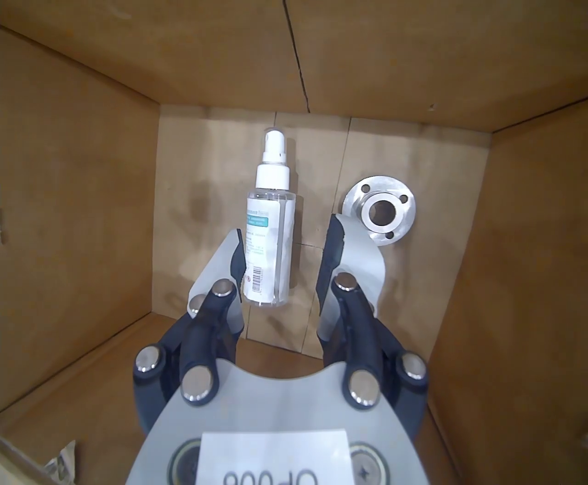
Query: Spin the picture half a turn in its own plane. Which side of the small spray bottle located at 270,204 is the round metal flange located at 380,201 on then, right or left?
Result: left
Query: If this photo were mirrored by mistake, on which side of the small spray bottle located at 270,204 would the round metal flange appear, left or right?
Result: left
